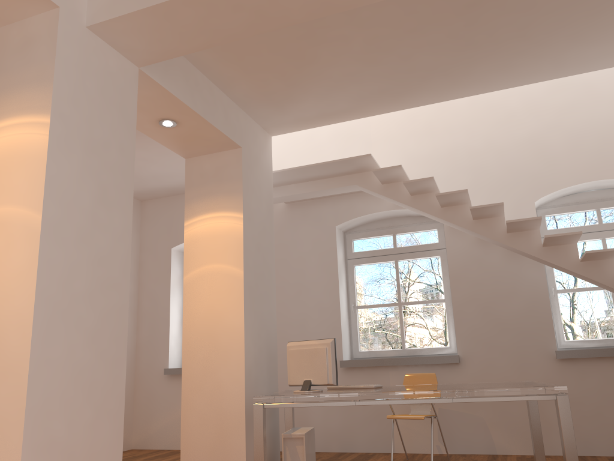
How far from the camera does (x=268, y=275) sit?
5.25 metres

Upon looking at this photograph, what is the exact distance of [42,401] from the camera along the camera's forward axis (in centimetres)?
259

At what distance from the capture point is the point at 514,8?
3844mm

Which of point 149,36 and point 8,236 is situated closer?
point 8,236

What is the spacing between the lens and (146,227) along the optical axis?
7655 millimetres

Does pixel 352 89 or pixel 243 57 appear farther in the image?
pixel 352 89

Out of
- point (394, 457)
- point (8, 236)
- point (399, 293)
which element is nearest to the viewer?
point (8, 236)

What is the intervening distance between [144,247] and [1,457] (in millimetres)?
5247

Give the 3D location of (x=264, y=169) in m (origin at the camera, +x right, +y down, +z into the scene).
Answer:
(-0.44, -0.63, 5.50)

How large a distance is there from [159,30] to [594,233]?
4986 millimetres

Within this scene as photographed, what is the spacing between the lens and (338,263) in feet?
21.4

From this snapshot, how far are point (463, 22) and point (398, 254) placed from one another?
10.5ft

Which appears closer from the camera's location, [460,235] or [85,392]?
[85,392]

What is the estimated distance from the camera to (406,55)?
437cm

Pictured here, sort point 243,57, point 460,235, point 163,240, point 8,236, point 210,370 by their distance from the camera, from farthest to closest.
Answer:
point 163,240 > point 460,235 > point 210,370 > point 243,57 > point 8,236

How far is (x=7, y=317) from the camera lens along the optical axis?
2658 mm

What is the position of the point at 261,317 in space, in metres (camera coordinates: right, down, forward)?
(-0.43, 0.81, 4.99)

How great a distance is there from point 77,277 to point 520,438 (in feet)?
15.1

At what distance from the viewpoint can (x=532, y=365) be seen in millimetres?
5498

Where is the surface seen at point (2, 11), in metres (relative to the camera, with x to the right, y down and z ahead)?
(-1.75, -1.25, 3.05)

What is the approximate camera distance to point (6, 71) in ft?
10.1

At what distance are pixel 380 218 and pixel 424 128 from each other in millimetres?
1223

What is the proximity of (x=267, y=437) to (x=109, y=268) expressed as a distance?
2457 millimetres
